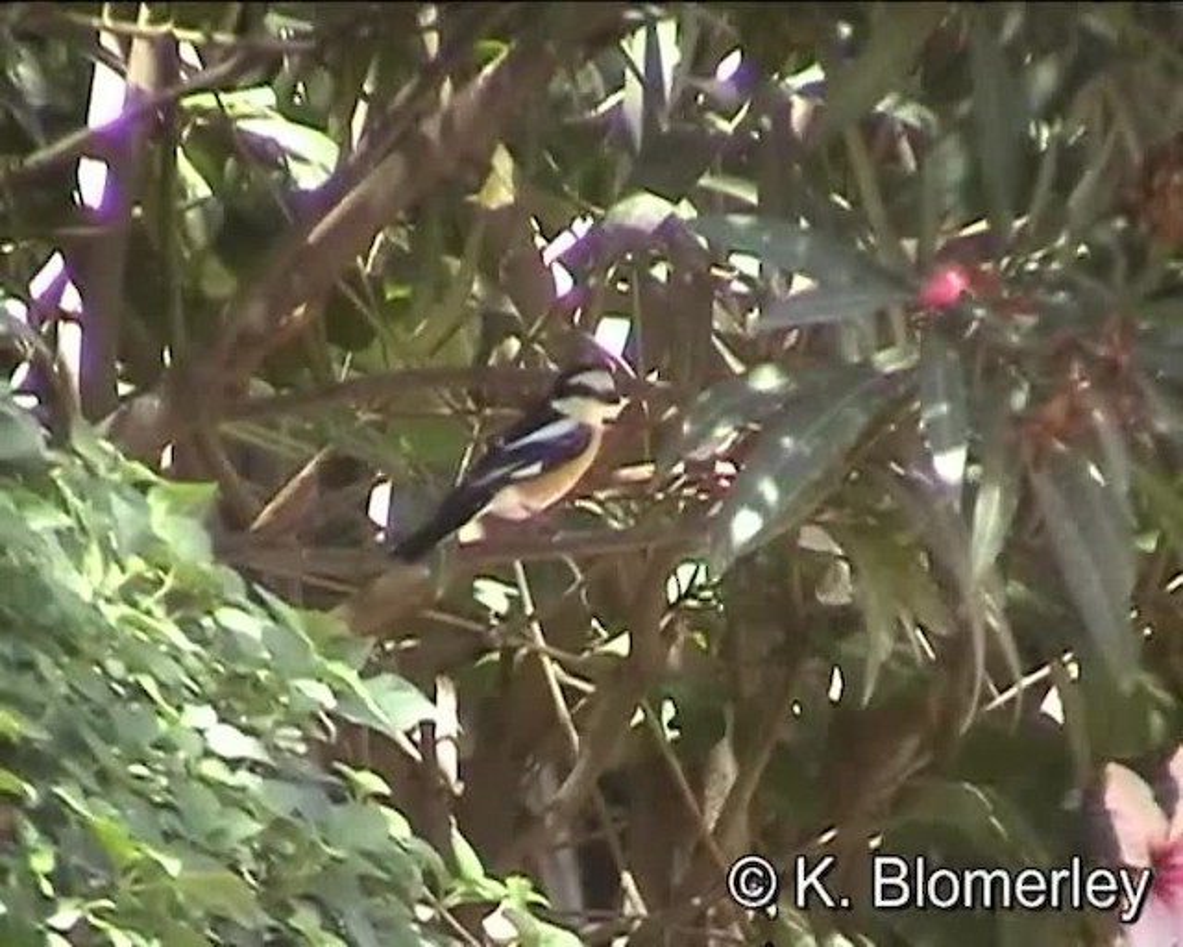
the green leaf @ x=1091, y=553 real-world length	0.11 m
width of the green leaf @ x=1091, y=553	0.03 m
front-most of the green leaf @ x=1091, y=553, the bird perched on branch	the green leaf
estimated width of the bird perched on branch	0.05 m
